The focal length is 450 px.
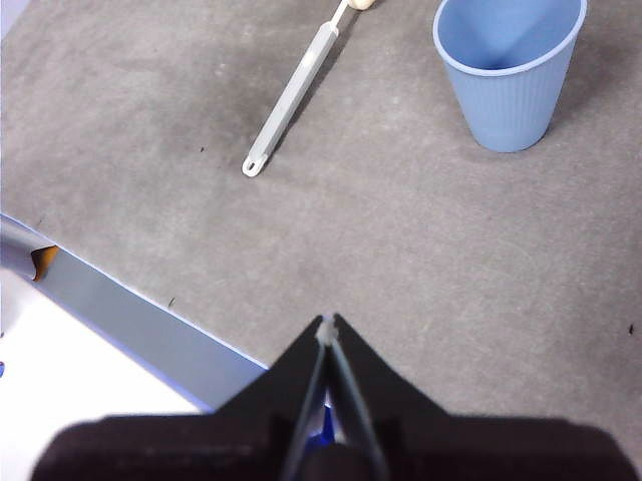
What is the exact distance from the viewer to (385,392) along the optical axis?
0.285 ft

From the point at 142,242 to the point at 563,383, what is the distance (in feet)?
1.22

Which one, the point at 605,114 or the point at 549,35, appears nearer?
the point at 549,35

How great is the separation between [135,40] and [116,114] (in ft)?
0.37

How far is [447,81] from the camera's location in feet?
1.25

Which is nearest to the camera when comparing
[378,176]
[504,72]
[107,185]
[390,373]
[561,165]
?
[390,373]

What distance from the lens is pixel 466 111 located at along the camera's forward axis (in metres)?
0.32

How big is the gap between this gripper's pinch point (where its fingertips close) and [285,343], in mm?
224

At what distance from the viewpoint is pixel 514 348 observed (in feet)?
0.96

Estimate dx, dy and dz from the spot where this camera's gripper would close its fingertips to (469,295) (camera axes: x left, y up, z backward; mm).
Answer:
(-97, -13, -179)

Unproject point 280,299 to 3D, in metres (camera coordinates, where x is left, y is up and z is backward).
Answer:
(0.039, -0.048, -0.364)

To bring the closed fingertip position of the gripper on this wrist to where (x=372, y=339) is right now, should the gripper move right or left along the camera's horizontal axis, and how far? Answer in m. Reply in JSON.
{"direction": "right", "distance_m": 0.032}

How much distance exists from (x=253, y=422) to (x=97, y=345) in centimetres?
41.5

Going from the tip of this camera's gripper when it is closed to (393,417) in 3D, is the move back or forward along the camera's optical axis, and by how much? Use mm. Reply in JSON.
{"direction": "back", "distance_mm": 67}

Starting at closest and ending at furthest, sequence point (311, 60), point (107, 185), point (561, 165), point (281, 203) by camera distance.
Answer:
point (561, 165), point (281, 203), point (311, 60), point (107, 185)

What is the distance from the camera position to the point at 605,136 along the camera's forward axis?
0.32 meters

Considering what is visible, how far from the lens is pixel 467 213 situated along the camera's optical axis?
0.33 m

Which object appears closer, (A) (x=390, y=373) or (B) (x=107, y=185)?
(A) (x=390, y=373)

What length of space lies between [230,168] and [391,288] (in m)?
0.20

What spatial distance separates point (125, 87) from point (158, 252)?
0.774ft

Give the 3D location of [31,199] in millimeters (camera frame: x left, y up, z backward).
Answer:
(342, 45, -523)

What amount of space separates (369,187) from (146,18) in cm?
40.8

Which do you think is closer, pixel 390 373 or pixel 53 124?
pixel 390 373

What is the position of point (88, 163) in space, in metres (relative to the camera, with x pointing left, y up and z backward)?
(0.270, 0.085, -0.511)

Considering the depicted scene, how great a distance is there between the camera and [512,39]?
315mm

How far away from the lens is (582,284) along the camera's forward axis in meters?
0.29

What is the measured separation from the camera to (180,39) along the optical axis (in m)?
0.54
